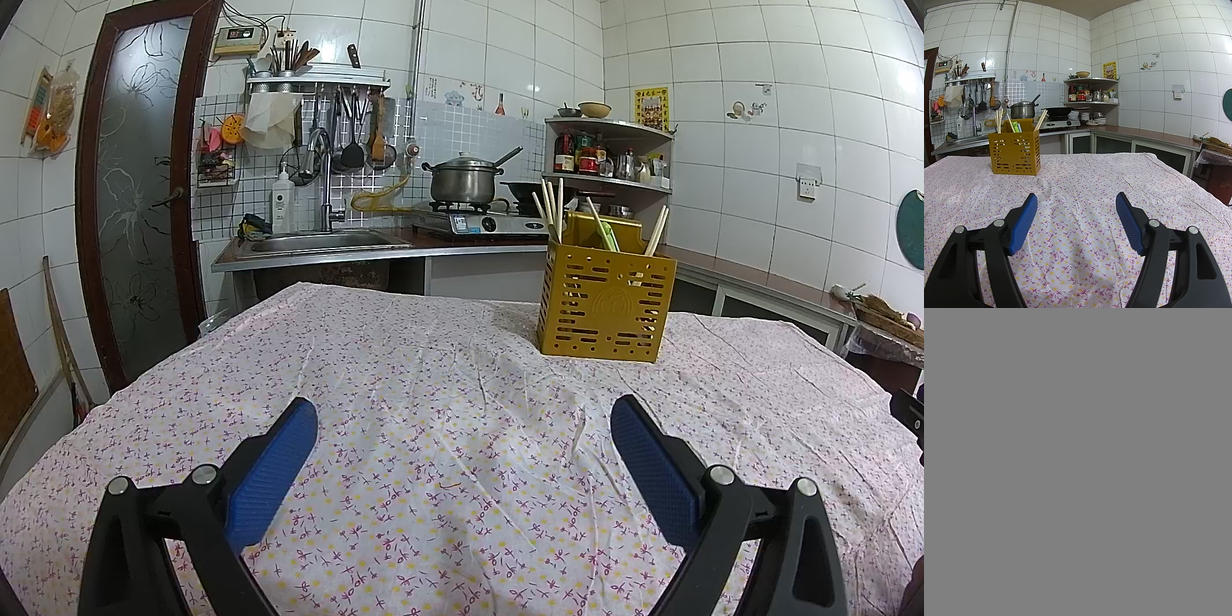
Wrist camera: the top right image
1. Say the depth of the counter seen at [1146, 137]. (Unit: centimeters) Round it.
It's 109 centimeters away.
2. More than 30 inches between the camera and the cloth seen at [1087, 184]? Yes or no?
No
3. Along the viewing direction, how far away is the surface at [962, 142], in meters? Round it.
The depth is 1.04 meters.
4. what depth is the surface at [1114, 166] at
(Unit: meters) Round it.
The depth is 0.49 meters.
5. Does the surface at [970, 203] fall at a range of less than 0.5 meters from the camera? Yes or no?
Yes
